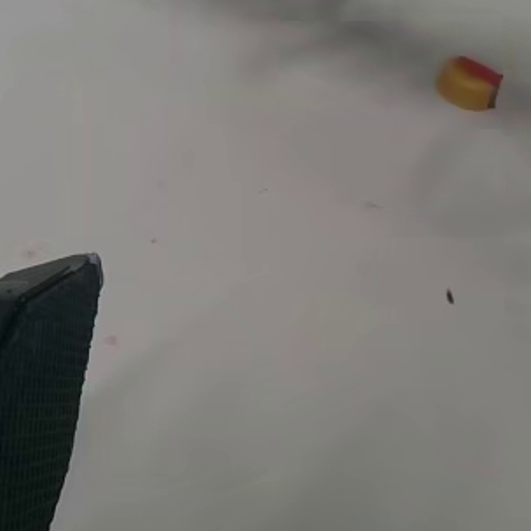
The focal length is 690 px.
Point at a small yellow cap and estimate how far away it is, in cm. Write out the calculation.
Position in the image: (470, 81)
Opposite edges: (438, 71), (496, 97)
Size in the image = √((496 - 438)² + (97 - 71)²) = 64 px
True size ≈ 3.0 cm
Depth = focal length × true size / size in the image = 690 × 3.0 / 64 = 32.3 cm
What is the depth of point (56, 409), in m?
0.08
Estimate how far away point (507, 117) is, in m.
0.33
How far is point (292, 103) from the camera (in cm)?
30.0
